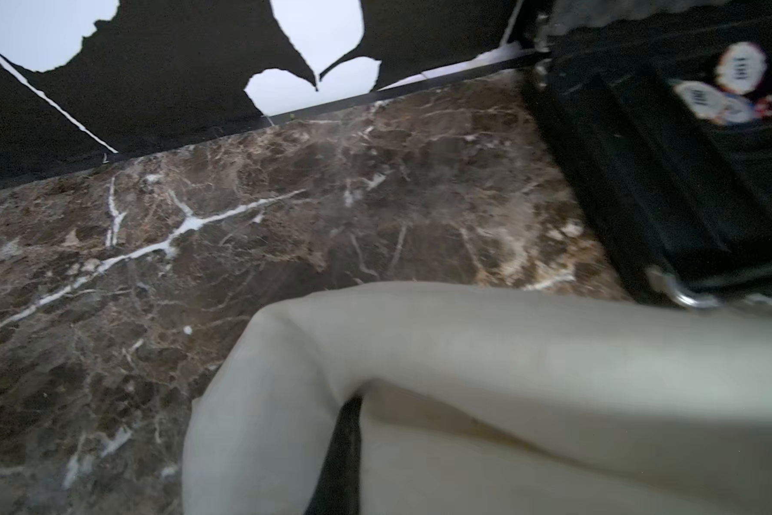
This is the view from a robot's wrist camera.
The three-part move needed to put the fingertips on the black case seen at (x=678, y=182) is 0.230 metres right, 0.035 metres up and 0.148 metres forward.
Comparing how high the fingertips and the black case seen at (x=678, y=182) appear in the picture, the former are lower.
